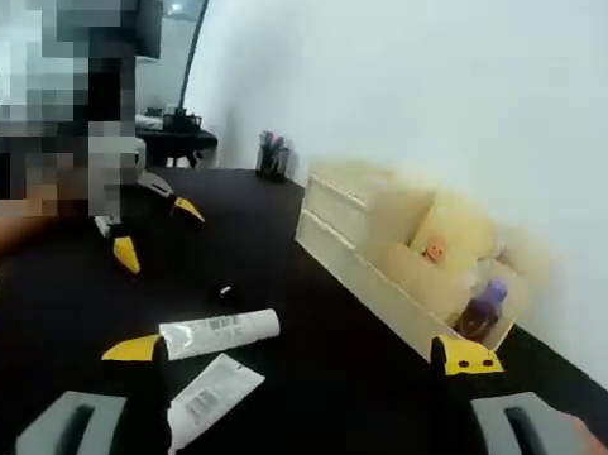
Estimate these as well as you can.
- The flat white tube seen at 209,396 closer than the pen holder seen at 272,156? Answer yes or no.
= Yes.
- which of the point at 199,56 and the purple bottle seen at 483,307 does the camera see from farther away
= point at 199,56
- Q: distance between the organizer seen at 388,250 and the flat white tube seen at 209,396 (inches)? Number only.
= 11.7
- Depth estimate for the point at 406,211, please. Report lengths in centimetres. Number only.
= 36.1
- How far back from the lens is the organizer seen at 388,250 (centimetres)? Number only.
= 36.8
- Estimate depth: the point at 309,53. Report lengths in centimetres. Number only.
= 70.5
